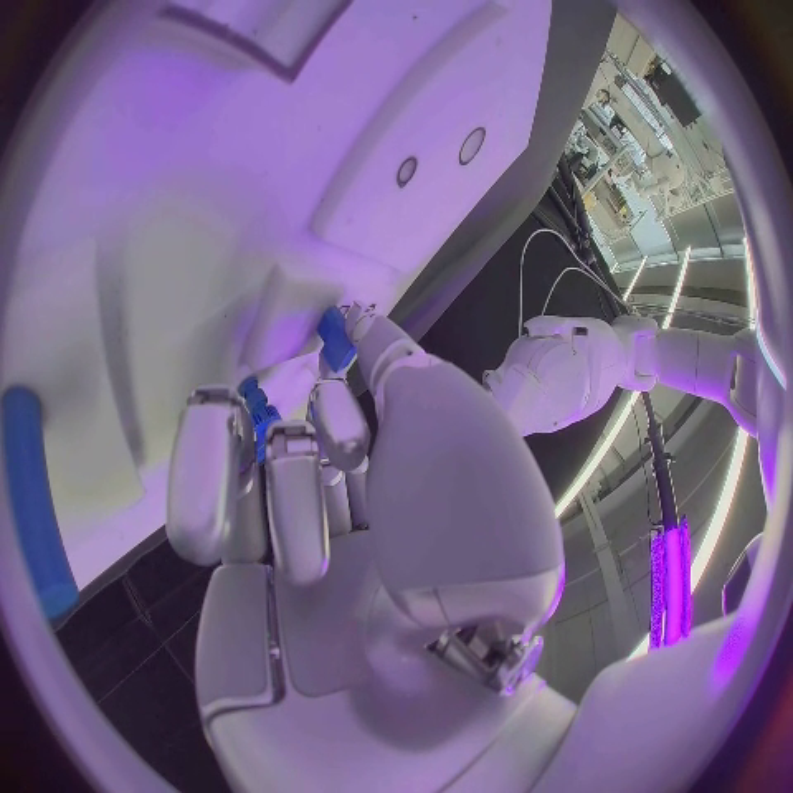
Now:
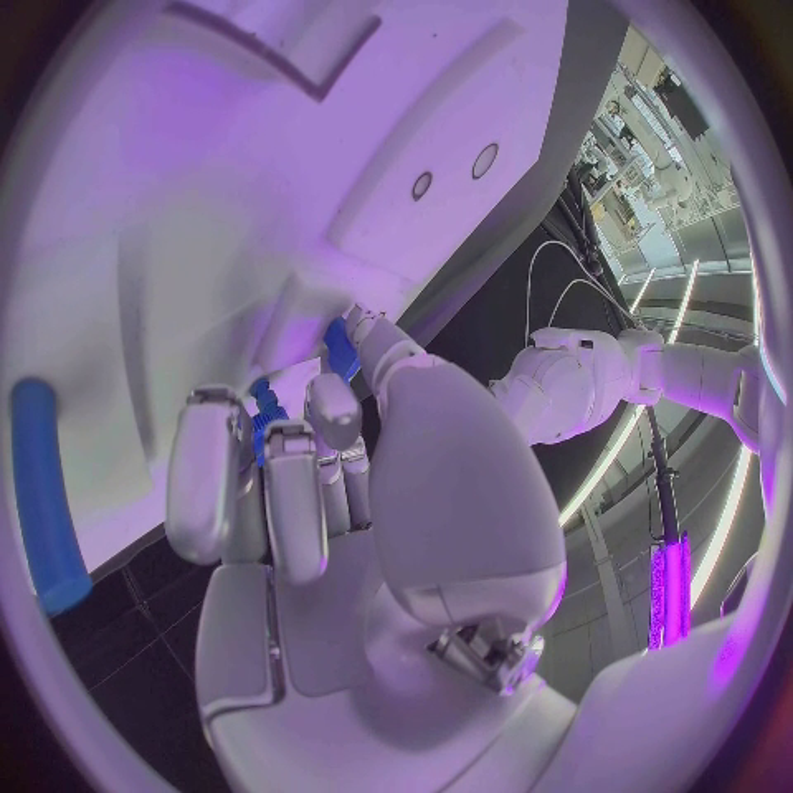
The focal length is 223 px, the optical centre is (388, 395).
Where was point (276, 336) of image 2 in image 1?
[263, 332]
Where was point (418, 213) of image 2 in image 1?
[405, 201]
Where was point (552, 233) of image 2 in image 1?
[544, 222]
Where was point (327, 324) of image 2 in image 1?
[318, 319]
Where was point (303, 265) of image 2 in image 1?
[286, 258]
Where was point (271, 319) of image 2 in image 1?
[257, 316]
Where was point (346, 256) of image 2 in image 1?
[331, 248]
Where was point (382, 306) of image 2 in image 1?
[372, 298]
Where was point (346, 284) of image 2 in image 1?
[332, 277]
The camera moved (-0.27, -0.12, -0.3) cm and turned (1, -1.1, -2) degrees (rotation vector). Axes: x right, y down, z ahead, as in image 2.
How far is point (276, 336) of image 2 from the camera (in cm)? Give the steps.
Match in image 1: (263, 332)
Lens distortion: too large to triangulate
Depth by eye: about 10.2 cm
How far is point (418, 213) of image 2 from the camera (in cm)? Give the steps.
Match in image 1: (405, 201)
Lens distortion: too large to triangulate
Depth by eye: about 10.6 cm
